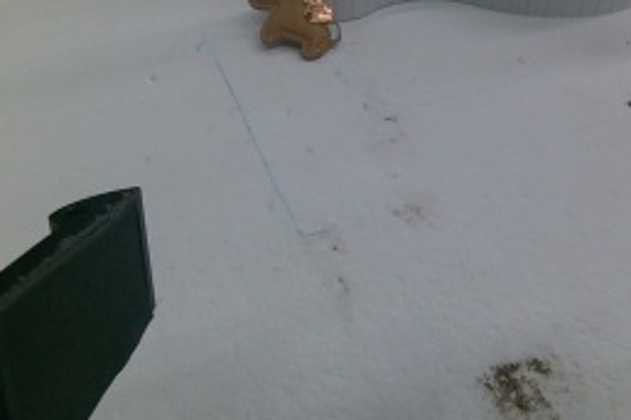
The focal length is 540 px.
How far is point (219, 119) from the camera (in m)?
0.24
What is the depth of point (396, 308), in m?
0.18
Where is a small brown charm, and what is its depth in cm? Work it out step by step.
Pixel: (298, 23)
Edge pixels: (261, 29), (328, 7)
Apparent span = sqrt((328 - 261)**2 + (29 - 7)**2) = 71 px
Physical span ~ 3.8 cm
Depth = focal length * physical span / apparent span = 540 * 3.8 / 71 = 28.9 cm
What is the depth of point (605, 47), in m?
0.28
